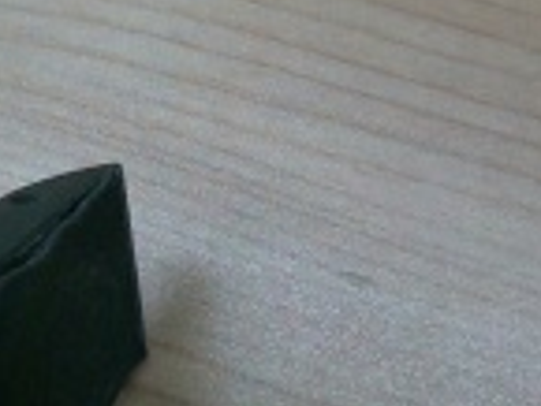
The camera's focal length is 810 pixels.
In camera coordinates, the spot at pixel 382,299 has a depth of 100 mm.
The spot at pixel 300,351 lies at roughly 100 mm from the camera.
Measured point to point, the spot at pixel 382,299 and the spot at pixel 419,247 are 8 mm apart.
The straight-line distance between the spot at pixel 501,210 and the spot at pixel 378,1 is 37 mm.
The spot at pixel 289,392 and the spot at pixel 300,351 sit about 5 mm from each other.
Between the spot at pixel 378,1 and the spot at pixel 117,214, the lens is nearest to the spot at pixel 117,214.
